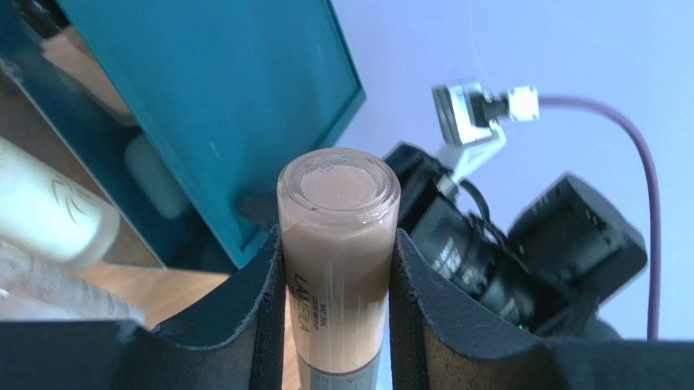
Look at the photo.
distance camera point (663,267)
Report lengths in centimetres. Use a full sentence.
The distance between the lens and point (663,267) is 54.6 cm.
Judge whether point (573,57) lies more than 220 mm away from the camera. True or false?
true
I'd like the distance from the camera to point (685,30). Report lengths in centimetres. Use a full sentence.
The depth of point (685,30) is 45.5 cm.
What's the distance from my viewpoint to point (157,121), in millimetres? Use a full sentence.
Point (157,121) appears at a camera distance of 248 mm.
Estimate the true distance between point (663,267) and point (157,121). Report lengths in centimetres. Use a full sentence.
The segment joining point (663,267) and point (157,121) has a length of 57.6 cm.
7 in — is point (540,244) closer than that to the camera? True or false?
false
